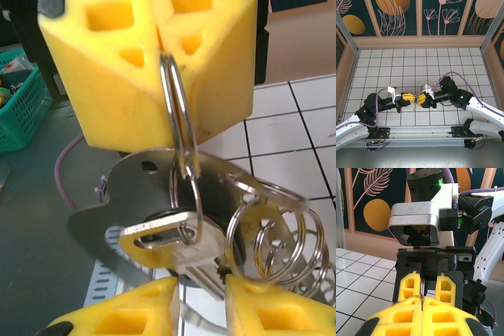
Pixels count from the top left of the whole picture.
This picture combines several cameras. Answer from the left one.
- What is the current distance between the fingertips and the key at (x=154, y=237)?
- 30 millimeters
